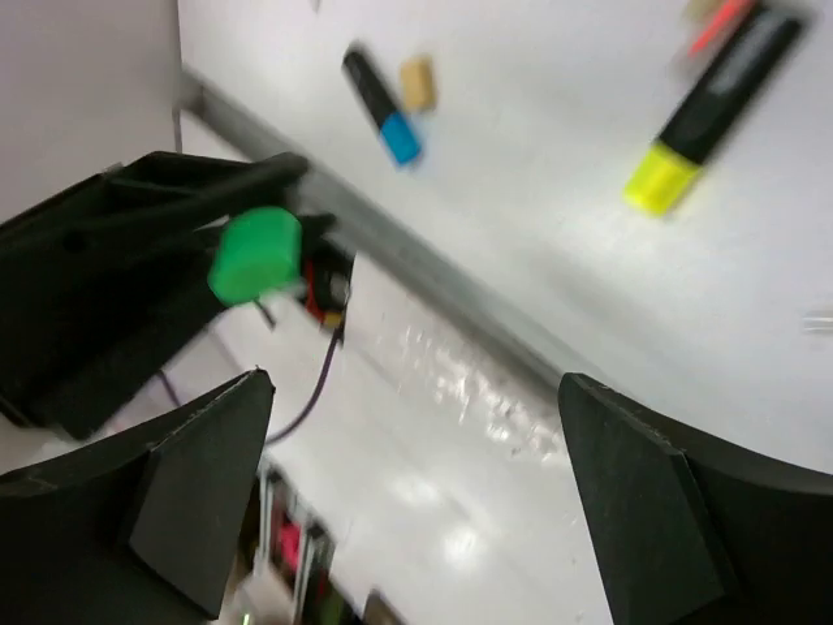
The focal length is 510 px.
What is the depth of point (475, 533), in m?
0.504
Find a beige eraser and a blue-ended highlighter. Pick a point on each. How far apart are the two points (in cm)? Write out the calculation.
Beige eraser: pixel (417, 82), depth: about 36.8 cm
Blue-ended highlighter: pixel (383, 103), depth: about 39.9 cm
Difference across the image: about 2.6 cm
Depth difference = 39.9 - 36.8 = 3.1 cm
Distance = sqrt(difference across the image^2 + depth difference^2) = sqrt(2.6^2 + 3.1^2) = 4.0 cm
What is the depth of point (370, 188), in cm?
46.1
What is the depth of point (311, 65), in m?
0.468
